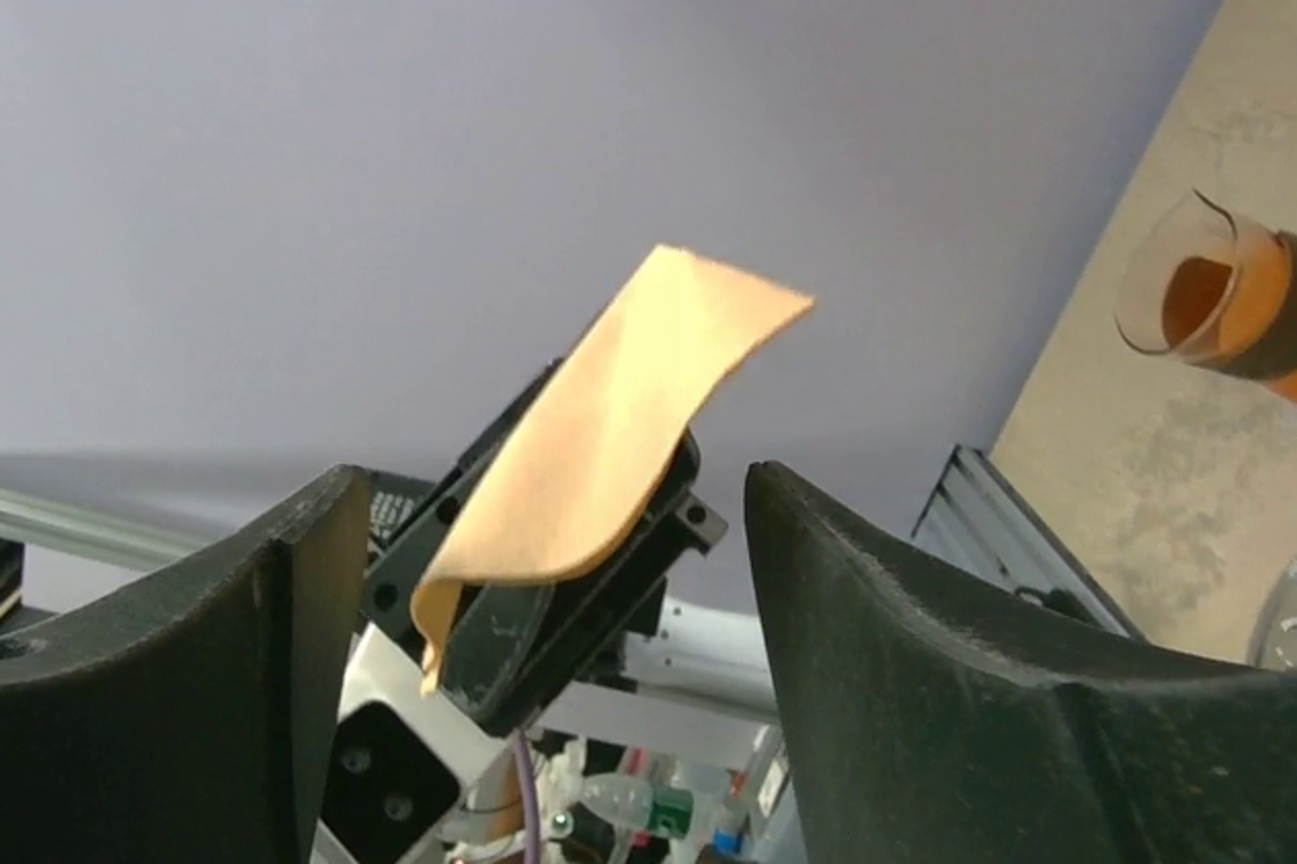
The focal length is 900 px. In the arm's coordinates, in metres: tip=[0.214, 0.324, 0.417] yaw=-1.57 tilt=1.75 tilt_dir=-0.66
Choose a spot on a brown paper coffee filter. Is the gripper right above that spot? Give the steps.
Brown paper coffee filter: pixel (696, 310)
Going straight down, the gripper lands at: (554, 476)
Offset right in the picture ≈ 0.034 m
Offset up in the picture ≈ -0.005 m, ignoring height (the point only appears above the landing spot because of the viewpoint)
Picture right, in the arm's axes = (cos(yaw), sin(yaw)) = (cos(-1.57), sin(-1.57)) = (0.001, -1.000)
Picture up, in the arm's axes = (-sin(yaw), cos(yaw)) = (1.000, 0.001)
Move = offset right · picture right + offset up · picture up = 0.034 · (0.001, -1.000) + (-0.005) · (1.000, 0.001) = (-0.005, -0.034) m
New position = tip + move = (0.214, 0.324) + (-0.005, -0.034) = (0.209, 0.290) m
Length of the move = √((-0.005)² + (-0.034)²) = 0.034 m
Lined up (within 0.02 m)? 0.034 ≥ 0.02, so no
